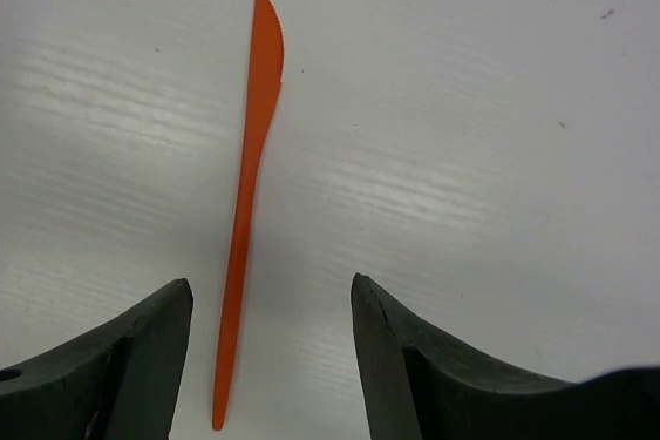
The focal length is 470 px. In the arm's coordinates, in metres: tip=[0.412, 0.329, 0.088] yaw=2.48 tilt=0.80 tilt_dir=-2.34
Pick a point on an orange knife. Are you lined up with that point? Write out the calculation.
Orange knife: pixel (267, 49)
Where the gripper would land if lowered vertically: (262, 259)
Gap right in the picture ≈ 0.004 m
Gap up in the picture ≈ 0.089 m
Picture right, in the arm's axes = (cos(yaw), sin(yaw)) = (cos(2.48), sin(2.48)) = (-0.789, 0.614)
Picture up, in the arm's axes = (-sin(yaw), cos(yaw)) = (-0.614, -0.789)
Move = gap right · picture right + gap up · picture up = 0.004 · (-0.789, 0.614) + 0.089 · (-0.614, -0.789) = (-0.058, -0.068) m
Target = tip + move = (0.412, 0.329) + (-0.058, -0.068) = (0.354, 0.261) m
Length of the move = √((-0.058)² + (-0.068)²) = 0.089 m
Lined up (within 0.02 m)? 0.089 ≥ 0.02, so no
